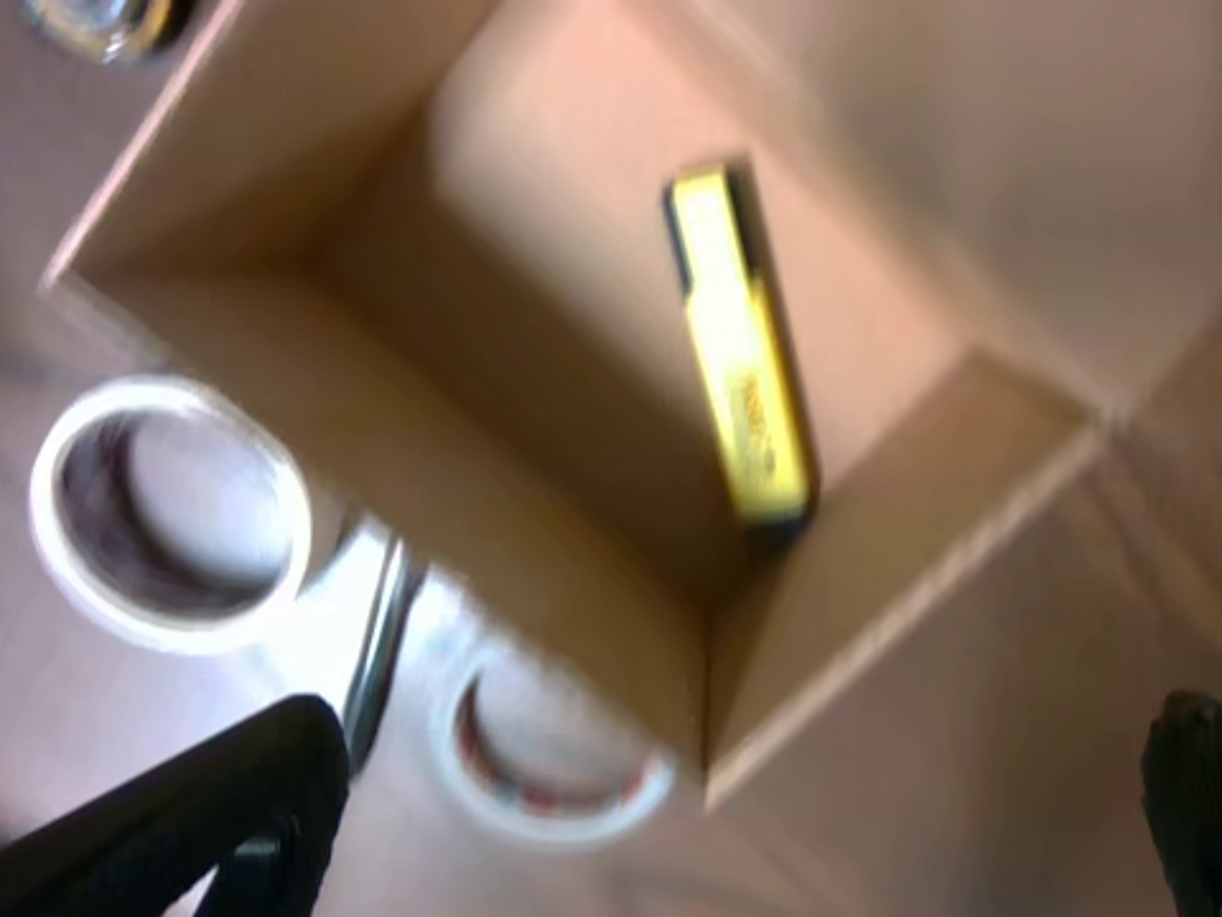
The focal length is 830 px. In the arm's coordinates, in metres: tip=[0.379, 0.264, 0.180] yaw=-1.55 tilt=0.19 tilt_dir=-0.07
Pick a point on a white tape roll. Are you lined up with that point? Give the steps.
White tape roll: at (159, 462)
Spot straight below the gripper: (729, 430)
Offset right in the image ≈ -0.200 m
Offset up in the image ≈ -0.016 m
Image right, in the arm's axes = (cos(yaw), sin(yaw)) = (cos(-1.55), sin(-1.55)) = (0.021, -1.000)
Image up, in the arm's axes = (-sin(yaw), cos(yaw)) = (1.000, 0.021)
Move = offset right × image right + offset up × image up = -0.200 × (0.021, -1.000) + (-0.016) × (1.000, 0.021) = (-0.020, 0.200) m
New position = tip + move = (0.379, 0.264) + (-0.020, 0.200) = (0.359, 0.464) m
Length of the move = √((-0.020)² + 0.200²) = 0.201 m
Lined up (within 0.02 m)? 0.201 ≥ 0.02, so no
